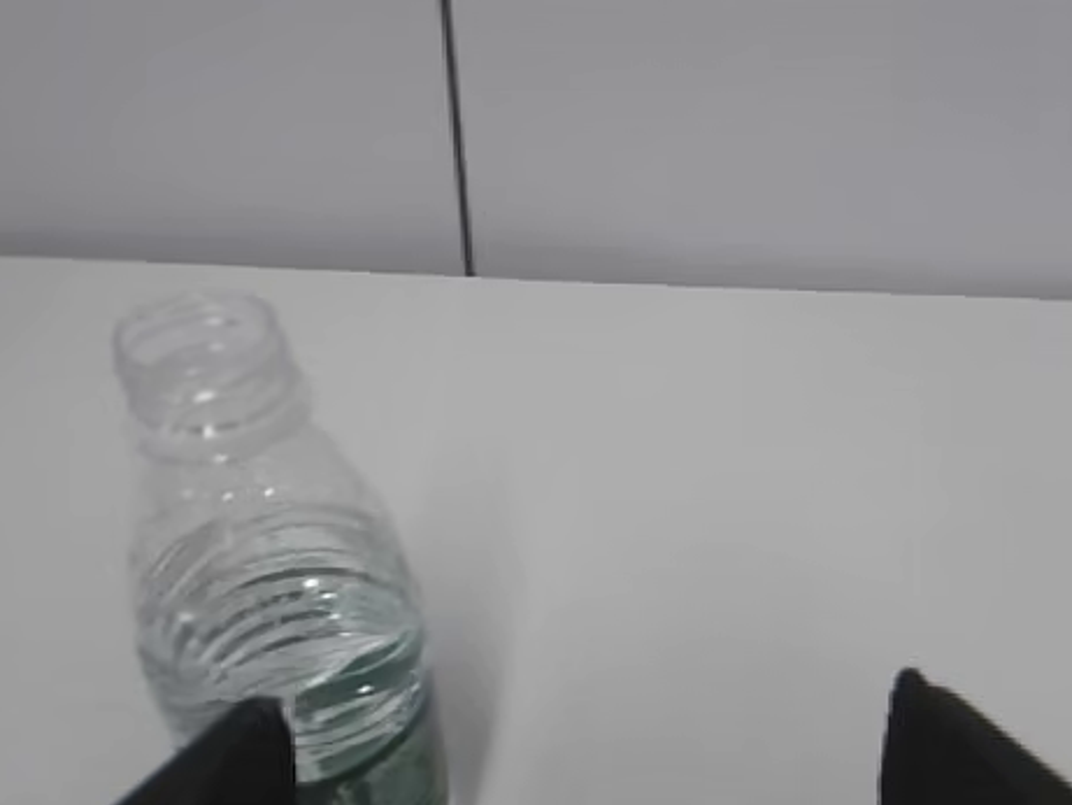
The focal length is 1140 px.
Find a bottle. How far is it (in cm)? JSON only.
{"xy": [247, 536], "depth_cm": 22.3}
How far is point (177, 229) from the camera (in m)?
0.56
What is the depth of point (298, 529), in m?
0.23
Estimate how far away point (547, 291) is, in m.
0.54
